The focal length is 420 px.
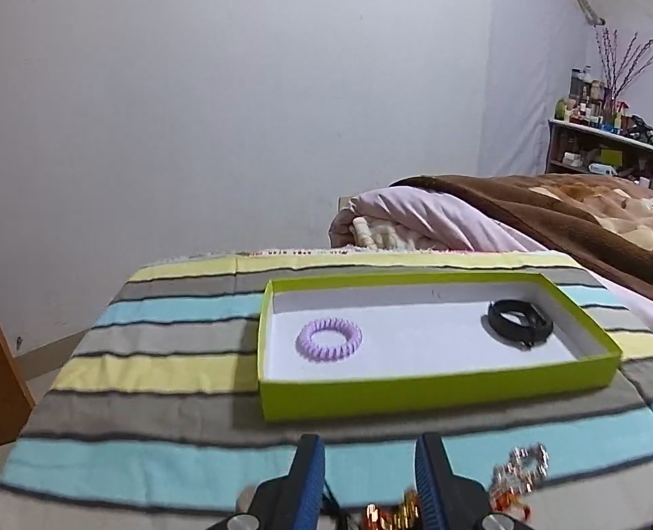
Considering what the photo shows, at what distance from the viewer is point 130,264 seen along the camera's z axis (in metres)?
1.22

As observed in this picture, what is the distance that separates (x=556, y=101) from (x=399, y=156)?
130.3 centimetres

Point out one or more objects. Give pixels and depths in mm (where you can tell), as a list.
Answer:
- lime-green tray [428, 397]: 253 mm
- silver bracelet [523, 468]
- black band [517, 321]
- purple spiral hair tie [328, 338]

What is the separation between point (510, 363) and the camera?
0.30 m

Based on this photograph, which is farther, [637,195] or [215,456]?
[637,195]

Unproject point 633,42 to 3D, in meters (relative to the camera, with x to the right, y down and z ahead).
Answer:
(1.855, -1.558, 1.829)

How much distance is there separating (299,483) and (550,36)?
2616 millimetres

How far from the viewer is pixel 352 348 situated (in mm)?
319

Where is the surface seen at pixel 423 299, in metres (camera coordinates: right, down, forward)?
(0.093, 0.033, 0.392)

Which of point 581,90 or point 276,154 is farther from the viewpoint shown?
point 581,90

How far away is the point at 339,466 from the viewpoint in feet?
0.72

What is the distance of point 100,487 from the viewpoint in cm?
19.9

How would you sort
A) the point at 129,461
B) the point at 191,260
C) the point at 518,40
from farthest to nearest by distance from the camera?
1. the point at 518,40
2. the point at 191,260
3. the point at 129,461

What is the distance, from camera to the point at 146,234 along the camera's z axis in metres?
1.22

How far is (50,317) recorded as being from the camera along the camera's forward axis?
1105 mm

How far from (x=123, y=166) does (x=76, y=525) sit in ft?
3.73

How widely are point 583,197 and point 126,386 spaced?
108.0 centimetres

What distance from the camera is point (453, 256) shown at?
501 millimetres
